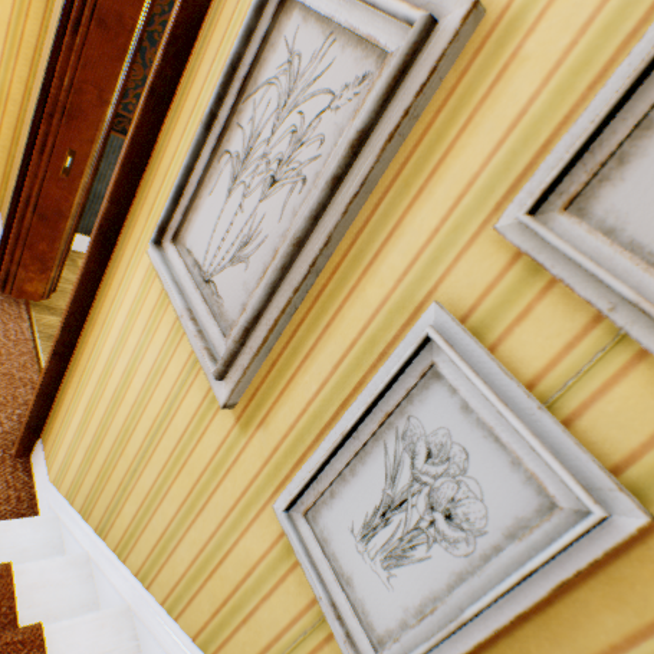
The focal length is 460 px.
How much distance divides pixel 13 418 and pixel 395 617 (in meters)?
2.65

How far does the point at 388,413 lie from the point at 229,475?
1.88 feet

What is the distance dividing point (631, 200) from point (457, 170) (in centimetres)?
30

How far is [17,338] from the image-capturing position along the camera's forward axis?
3.13 meters

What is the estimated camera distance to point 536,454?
2.09 ft

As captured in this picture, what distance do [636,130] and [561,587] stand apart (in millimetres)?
635

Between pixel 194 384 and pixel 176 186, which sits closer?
pixel 194 384

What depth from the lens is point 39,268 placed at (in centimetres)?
339

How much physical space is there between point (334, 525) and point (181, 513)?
0.65m

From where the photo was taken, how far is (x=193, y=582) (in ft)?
4.09

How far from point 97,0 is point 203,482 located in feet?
8.96

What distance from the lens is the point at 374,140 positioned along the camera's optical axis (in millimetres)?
951

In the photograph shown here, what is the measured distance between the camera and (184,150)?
165 cm

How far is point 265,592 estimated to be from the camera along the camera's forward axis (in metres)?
1.03

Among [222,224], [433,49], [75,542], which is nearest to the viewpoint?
[433,49]

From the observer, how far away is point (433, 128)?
2.94 feet

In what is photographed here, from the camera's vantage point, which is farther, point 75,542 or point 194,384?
point 75,542

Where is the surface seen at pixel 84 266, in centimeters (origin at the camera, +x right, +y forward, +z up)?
(-101, 200, 24)

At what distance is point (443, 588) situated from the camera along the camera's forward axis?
27.9 inches

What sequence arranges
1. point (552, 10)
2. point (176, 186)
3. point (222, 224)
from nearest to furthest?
point (552, 10), point (222, 224), point (176, 186)

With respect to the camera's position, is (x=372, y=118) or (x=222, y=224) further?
(x=222, y=224)

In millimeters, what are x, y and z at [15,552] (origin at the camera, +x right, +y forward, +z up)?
(-1276, 1853, -932)

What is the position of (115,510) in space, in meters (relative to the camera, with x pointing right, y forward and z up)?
(-0.78, 1.67, -0.69)
